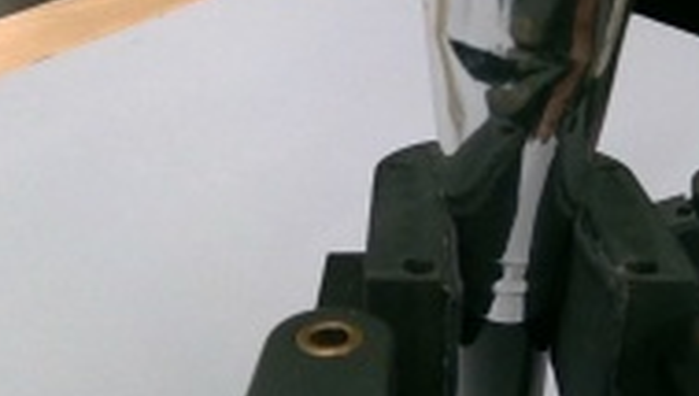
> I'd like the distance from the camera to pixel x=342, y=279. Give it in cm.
9.2
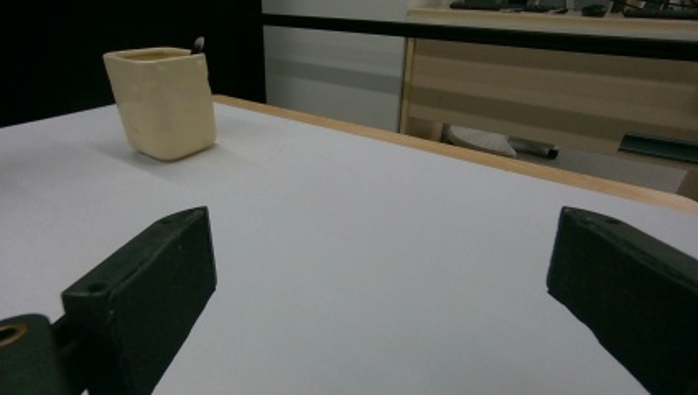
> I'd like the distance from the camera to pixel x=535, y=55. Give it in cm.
122.6
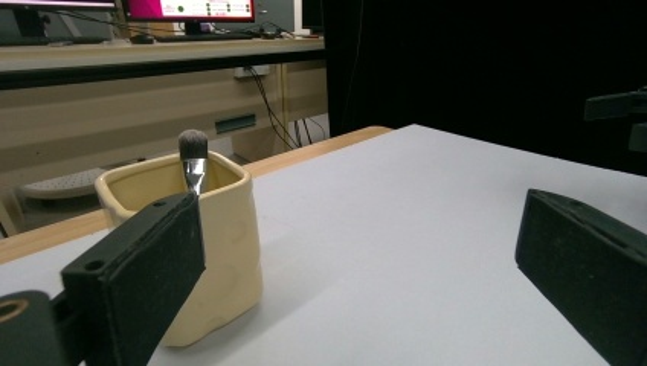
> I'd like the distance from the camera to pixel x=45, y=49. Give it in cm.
107.0
